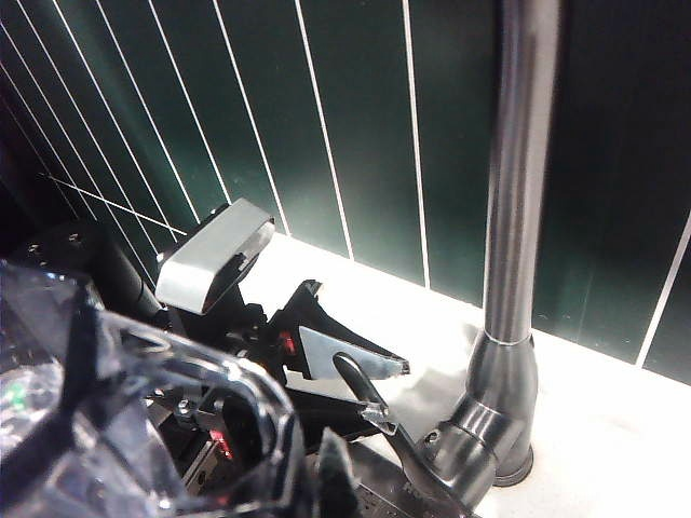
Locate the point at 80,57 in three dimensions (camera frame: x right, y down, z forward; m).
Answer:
(-0.279, -0.205, 0.506)

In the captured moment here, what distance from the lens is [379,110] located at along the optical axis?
1.036 feet

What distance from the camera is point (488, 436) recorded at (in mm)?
273

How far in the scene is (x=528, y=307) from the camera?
23.4 centimetres

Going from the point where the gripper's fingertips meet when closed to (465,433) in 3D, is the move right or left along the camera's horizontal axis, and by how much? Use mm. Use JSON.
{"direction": "right", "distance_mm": 72}

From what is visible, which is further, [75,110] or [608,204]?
[75,110]

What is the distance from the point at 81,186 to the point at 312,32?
57.5 cm

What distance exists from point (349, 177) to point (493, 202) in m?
0.19

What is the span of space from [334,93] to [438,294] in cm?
17.6

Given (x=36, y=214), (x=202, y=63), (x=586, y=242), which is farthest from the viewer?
(x=36, y=214)

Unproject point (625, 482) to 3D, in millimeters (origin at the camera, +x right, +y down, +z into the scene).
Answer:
(180, 148, 324)

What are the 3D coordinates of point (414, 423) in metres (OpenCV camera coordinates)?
(0.048, 0.128, 0.379)

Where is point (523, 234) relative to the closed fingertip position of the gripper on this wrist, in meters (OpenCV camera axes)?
(0.080, -0.047, 0.107)

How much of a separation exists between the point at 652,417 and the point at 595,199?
0.17 m

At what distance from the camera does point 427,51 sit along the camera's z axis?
0.889 ft

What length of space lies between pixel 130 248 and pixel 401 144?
1.988ft

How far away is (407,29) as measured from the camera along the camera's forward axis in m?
0.27

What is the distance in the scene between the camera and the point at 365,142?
0.34m

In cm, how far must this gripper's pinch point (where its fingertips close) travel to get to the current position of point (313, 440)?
16.2

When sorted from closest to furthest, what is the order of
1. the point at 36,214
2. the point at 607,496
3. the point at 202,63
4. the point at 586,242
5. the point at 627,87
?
the point at 627,87
the point at 586,242
the point at 607,496
the point at 202,63
the point at 36,214

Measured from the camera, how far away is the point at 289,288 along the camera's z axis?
499 mm

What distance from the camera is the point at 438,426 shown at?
0.28 m

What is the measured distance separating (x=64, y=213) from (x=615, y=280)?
34.80 inches

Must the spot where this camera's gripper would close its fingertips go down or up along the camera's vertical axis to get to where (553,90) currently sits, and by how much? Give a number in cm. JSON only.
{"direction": "up", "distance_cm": 9.2}

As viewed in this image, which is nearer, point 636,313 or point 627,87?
point 627,87

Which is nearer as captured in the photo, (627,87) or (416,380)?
(627,87)

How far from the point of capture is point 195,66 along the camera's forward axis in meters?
0.40
